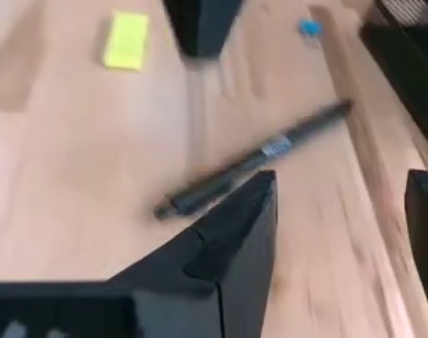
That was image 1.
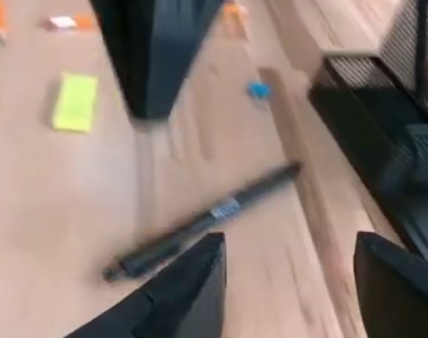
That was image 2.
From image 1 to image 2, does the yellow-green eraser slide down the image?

yes

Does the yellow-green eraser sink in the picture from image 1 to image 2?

yes

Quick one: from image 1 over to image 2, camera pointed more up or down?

up

